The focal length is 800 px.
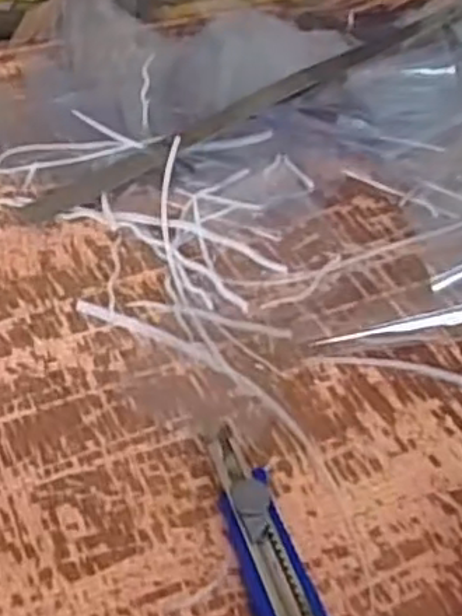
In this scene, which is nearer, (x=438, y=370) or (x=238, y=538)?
(x=238, y=538)

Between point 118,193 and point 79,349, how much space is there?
16.9cm

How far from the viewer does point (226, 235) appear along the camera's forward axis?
2.036 ft

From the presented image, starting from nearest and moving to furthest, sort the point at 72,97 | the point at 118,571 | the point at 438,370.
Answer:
1. the point at 118,571
2. the point at 438,370
3. the point at 72,97

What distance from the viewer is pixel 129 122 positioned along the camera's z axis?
766 millimetres

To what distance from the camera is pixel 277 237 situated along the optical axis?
629 millimetres

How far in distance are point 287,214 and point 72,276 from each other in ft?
0.609

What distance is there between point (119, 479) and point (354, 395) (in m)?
0.167

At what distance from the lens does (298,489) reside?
1.596ft

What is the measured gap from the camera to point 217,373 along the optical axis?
53.5 centimetres

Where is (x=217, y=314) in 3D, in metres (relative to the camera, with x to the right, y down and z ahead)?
(-0.011, 0.004, 0.570)

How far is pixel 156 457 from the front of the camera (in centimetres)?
48.9

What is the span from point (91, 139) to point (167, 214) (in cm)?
13.8

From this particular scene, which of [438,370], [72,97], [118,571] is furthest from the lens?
[72,97]

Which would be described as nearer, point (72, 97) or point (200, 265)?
point (200, 265)

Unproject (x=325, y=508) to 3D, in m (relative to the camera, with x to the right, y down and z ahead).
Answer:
(0.054, 0.117, 0.481)

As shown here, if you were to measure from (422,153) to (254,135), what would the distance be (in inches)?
5.77

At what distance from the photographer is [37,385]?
1.682 ft

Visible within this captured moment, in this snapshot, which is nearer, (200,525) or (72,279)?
(200,525)

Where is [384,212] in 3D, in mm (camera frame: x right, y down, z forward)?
(126, -81, 672)

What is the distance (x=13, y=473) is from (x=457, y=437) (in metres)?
0.279

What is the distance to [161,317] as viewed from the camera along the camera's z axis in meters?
0.564

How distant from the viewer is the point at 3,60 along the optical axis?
786 millimetres
